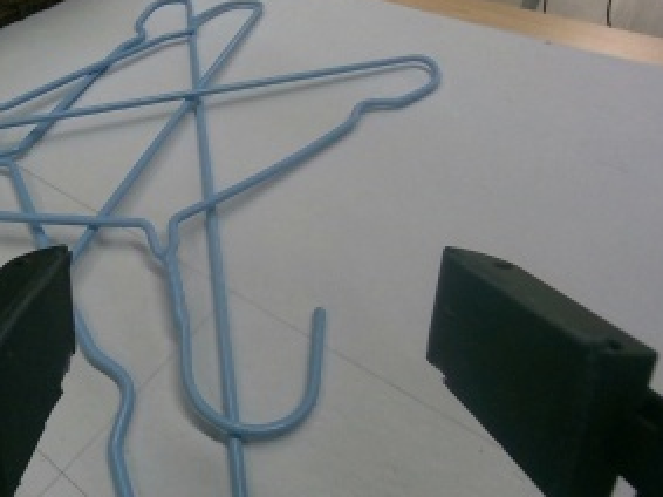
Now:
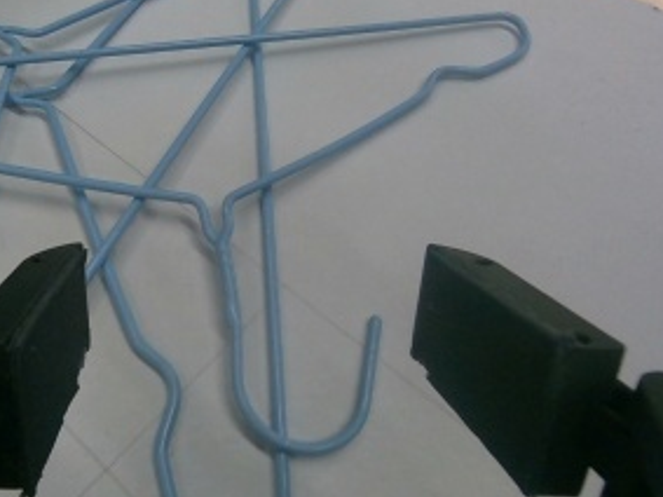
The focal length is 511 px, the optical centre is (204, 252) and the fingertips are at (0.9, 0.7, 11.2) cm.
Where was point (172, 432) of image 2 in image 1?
[126, 431]
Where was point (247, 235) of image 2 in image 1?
[194, 252]
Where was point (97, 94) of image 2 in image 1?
[55, 153]
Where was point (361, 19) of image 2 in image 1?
[291, 72]
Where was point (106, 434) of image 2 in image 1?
[61, 439]
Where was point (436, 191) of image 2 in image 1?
[371, 200]
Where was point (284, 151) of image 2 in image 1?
[227, 179]
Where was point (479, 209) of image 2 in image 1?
[411, 213]
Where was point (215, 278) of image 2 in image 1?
[166, 291]
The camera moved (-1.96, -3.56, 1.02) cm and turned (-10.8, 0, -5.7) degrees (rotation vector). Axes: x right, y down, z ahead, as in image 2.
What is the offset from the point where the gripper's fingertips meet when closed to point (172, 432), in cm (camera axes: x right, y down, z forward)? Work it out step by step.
Match in image 1: (126, 431)
Lens distortion: small
Corrected for the turn = (126, 431) rotated by (10.8, 0, 5.7) degrees = (117, 320)
Shift in y = 320 - 432 = -112 px
Pixels from centre = 320 - 252 = 68 px
Depth = (focal length × move down - pixels from centre × move ahead) / shift = (511 × (-3.56) - 68 × 1.02) / (-112) = (-1819.16 - 69.36) / (-112) = -1888.52 / (-112) = 16.9 cm
Right of the camera = (x - centre x) × depth / focal length = (172 - 204) × 16.9 / 511 = -1.1 cm
Down from the camera = (y - centre y) × depth / focal length = (432 - 252) × 16.9 / 511 = 6.0 cm
From the fingertips = (right, down, depth) - fingertips = (-1.1, 6.0, 16.9) - (0.9, 0.7, 11.2) = (-2.0, 5.3, 5.7) cm
If I closed now, would that point be between the fingertips? no
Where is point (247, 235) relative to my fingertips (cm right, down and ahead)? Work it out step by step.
Match in image 1: (194, 252)
Lens distortion: small
Corrected for the turn = (194, 252) rotated by (10.8, 0, 5.7) degrees = (199, 154)
Shift in y = 154 - 235 = -81 px
Pixels from centre = 154 - 252 = -98 px
Depth = (focal length × move down - pixels from centre × move ahead) / shift = (511 × (-3.56) - (-98) × 1.02) / (-81) = (-1819.16 - (-99.96)) / (-81) = -1719.2 / (-81) = 21.2 cm
Right of the camera = (x - centre x) × depth / focal length = (247 - 204) × 21.2 / 511 = 1.8 cm
Down from the camera = (y - centre y) × depth / focal length = (235 - 252) × 21.2 / 511 = -0.7 cm
From the fingertips = (right, down, depth) - fingertips = (1.8, -0.7, 21.2) - (0.9, 0.7, 11.2) = (0.9, -1.4, 10.0) cm
If I closed now, would that point be between the fingertips? no
